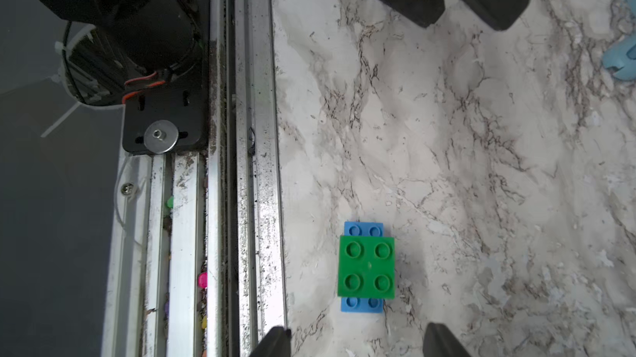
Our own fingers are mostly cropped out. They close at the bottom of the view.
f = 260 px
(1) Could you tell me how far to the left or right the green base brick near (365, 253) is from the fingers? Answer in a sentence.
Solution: Taken left-right from the claw, the green base brick near (365, 253) is located 0.7 centimeters to the right.
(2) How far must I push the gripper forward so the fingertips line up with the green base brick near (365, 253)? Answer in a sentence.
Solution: The remaining forward travel before the fingers are even with the green base brick near (365, 253) is 5.5 centimeters.
